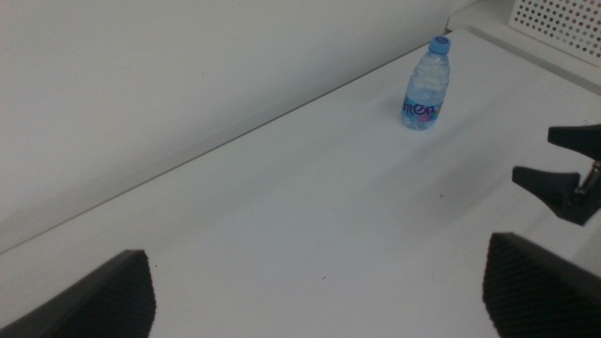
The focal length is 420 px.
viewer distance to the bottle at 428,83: 68.4 centimetres.
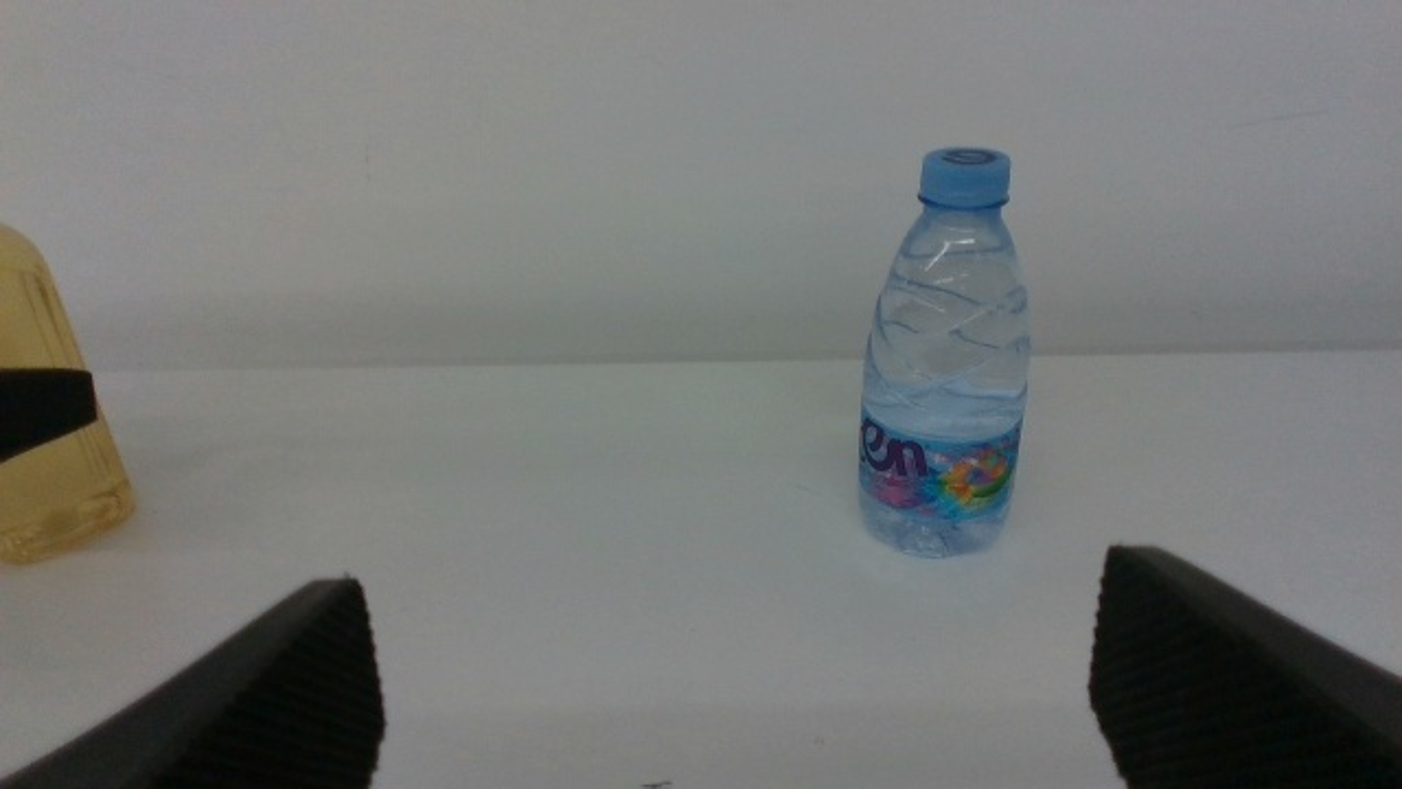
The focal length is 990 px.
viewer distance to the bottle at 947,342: 37.1 centimetres.
